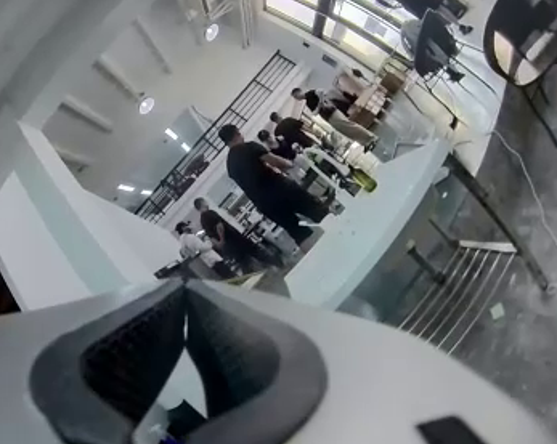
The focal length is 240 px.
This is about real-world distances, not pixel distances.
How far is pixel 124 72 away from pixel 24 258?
599.9cm

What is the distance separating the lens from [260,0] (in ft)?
16.972

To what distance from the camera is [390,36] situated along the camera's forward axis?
463.7 cm

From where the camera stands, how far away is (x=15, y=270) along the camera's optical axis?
43.98 inches

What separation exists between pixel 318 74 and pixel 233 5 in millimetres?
3281

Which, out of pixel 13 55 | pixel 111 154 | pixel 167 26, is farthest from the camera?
pixel 111 154

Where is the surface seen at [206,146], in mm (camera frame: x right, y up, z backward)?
(-2049, 2192, -6656)

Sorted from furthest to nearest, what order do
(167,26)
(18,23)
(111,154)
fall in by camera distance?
(111,154) > (167,26) > (18,23)

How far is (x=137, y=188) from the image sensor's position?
639.0cm

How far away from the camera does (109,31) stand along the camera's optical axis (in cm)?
100.9

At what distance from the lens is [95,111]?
4951 mm

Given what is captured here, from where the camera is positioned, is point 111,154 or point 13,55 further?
point 111,154

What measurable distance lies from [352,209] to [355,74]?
241.78 inches

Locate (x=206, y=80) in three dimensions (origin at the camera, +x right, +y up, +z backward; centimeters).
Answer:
(-201.2, 431.9, -638.3)

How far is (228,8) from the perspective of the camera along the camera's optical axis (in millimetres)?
4978

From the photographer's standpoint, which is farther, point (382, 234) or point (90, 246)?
point (90, 246)

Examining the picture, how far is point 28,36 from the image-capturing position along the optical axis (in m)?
0.663

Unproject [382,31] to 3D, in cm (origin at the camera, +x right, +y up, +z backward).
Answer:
(270.8, 404.5, -461.8)

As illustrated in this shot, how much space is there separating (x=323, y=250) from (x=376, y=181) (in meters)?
0.384

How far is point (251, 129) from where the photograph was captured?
666.3 centimetres

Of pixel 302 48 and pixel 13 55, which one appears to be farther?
pixel 302 48

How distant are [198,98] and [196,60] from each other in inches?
55.30

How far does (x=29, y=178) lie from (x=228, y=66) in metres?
7.249
